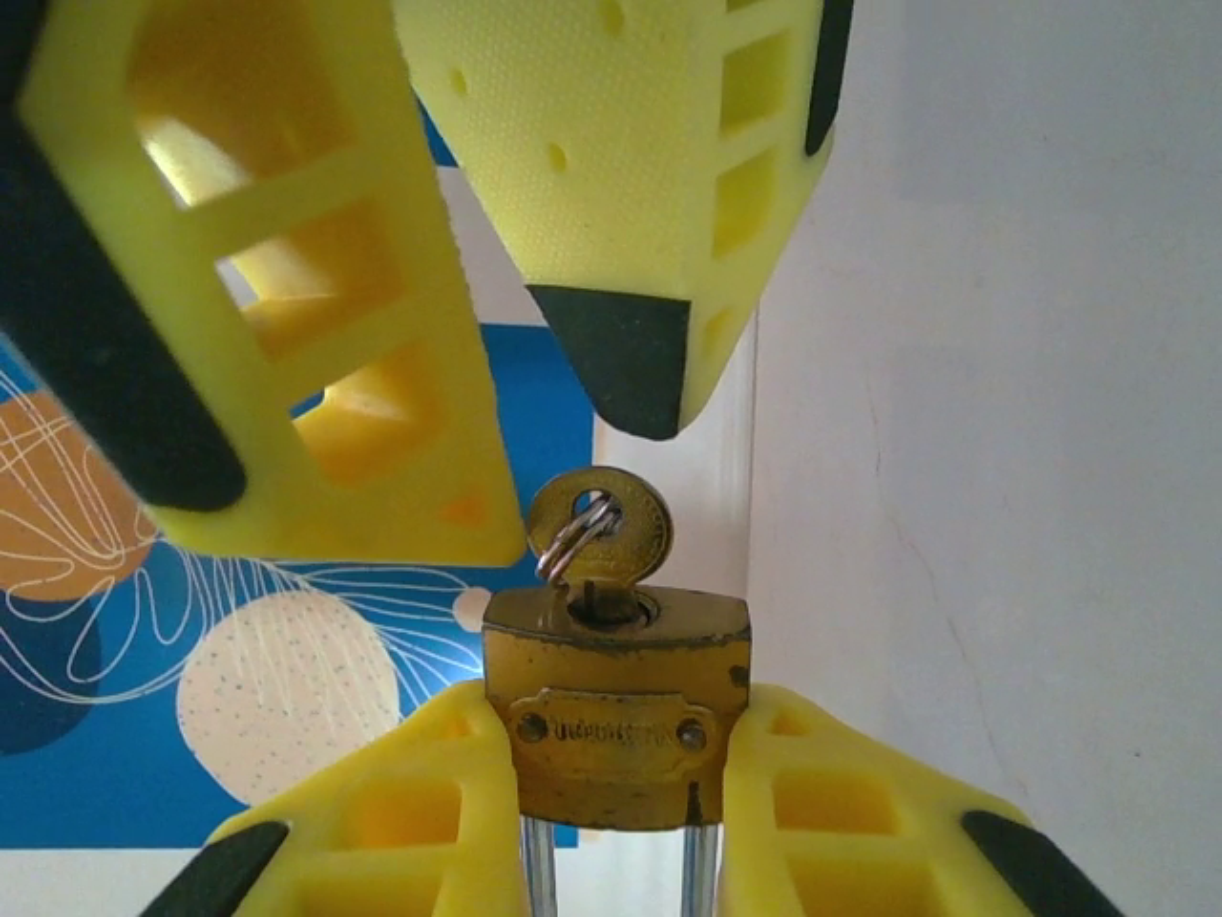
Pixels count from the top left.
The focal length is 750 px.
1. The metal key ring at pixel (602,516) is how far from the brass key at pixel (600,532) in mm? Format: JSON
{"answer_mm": 2}
